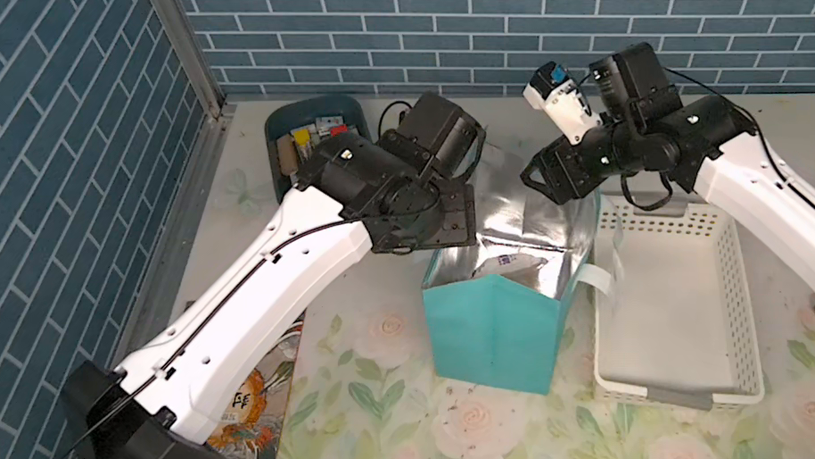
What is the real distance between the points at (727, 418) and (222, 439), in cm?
65.5
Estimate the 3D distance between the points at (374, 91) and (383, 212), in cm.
80.1
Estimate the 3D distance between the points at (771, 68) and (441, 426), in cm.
86.6
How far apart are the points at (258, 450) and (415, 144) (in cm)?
52.2
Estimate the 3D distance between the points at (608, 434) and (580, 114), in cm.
42.6
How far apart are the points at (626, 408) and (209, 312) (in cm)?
60.7
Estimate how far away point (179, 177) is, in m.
1.17
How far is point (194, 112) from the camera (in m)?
1.22
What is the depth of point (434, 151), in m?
0.57
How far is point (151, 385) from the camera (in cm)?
41.5
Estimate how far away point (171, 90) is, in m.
1.13
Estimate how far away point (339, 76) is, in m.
1.24
